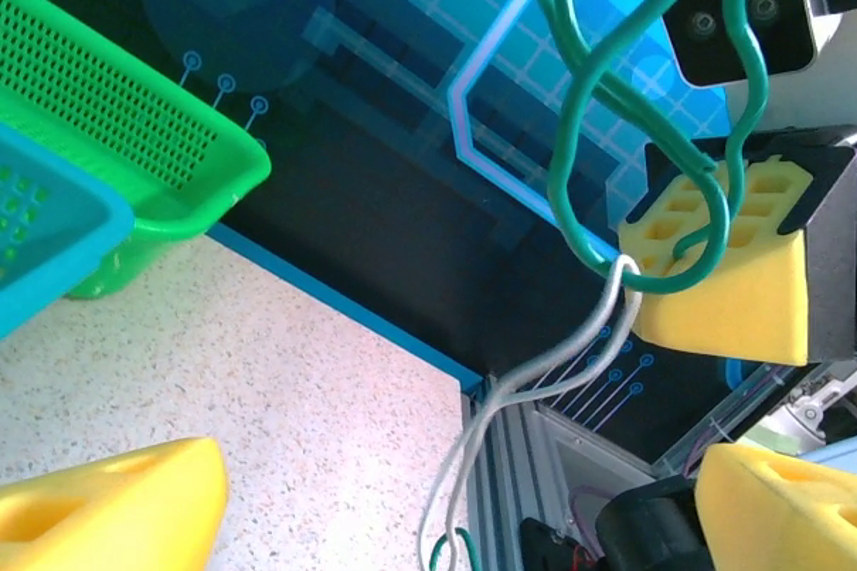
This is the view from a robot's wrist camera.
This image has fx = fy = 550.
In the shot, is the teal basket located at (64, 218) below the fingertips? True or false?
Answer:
False.
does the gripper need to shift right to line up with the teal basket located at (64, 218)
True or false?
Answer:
false
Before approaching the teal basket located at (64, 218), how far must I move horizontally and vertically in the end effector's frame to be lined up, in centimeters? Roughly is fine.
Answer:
Shift 23 centimeters to the left and 4 centimeters down.
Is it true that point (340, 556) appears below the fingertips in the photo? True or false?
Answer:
True.
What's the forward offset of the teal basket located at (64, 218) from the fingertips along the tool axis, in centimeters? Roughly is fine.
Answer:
22 centimeters in the pointing direction.
